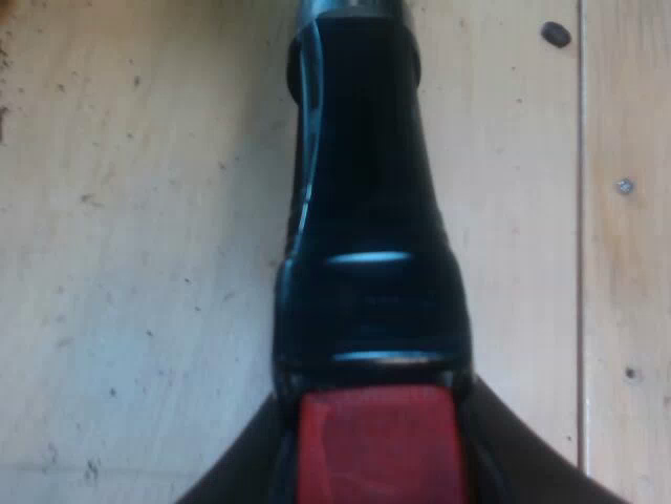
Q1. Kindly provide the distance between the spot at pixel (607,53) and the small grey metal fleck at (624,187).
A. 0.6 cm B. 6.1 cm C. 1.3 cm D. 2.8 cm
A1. B

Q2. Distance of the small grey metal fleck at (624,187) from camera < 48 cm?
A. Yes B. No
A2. A

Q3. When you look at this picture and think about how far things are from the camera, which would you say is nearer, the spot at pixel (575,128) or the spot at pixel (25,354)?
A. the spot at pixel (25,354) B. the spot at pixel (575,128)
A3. A

